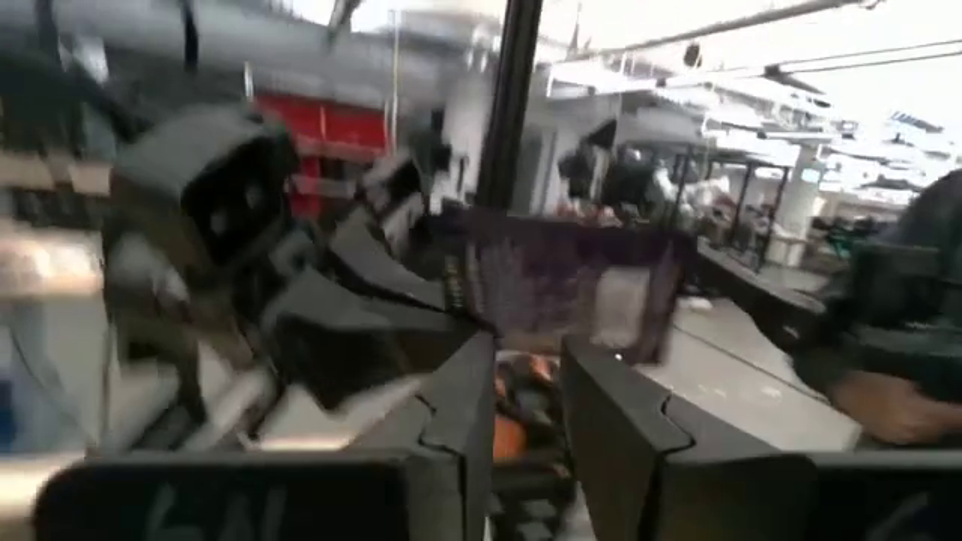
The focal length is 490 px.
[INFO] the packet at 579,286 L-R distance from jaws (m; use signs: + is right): +0.018
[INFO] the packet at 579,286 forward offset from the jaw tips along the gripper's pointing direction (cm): 3.8
